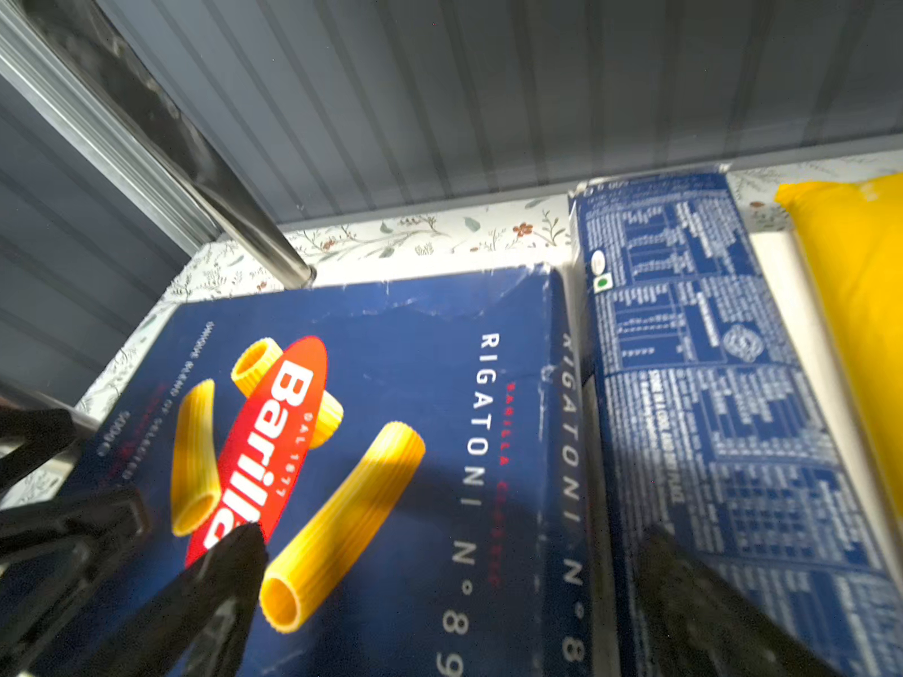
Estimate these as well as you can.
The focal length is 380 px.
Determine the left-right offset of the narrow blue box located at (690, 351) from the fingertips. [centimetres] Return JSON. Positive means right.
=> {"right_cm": 8.8}
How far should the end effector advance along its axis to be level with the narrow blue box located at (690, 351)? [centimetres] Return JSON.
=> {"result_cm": 6.2}
